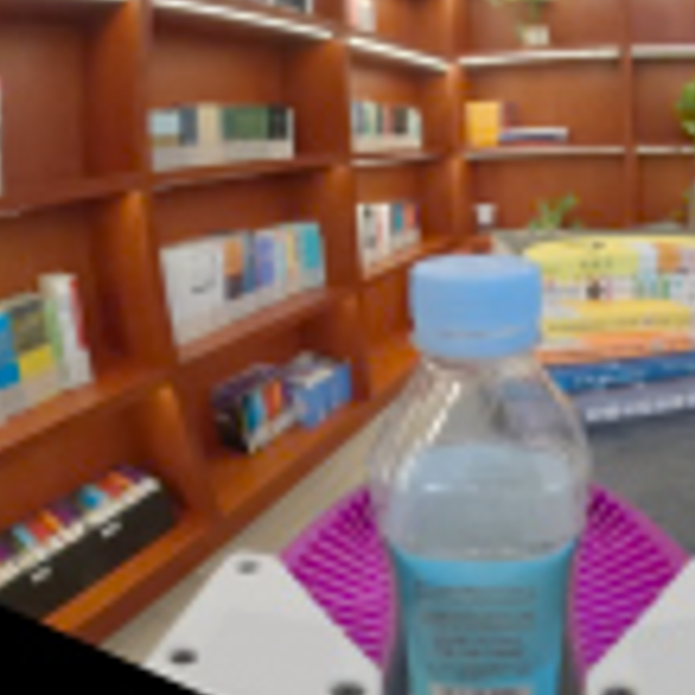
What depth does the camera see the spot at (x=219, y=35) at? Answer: 1.561 m.
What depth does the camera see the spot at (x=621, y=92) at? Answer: 2.059 m.
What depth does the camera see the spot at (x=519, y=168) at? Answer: 2.465 m.
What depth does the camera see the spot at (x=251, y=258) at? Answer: 1.676 m.
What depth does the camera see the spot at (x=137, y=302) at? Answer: 1.291 m.
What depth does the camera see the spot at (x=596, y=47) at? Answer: 1.947 m.
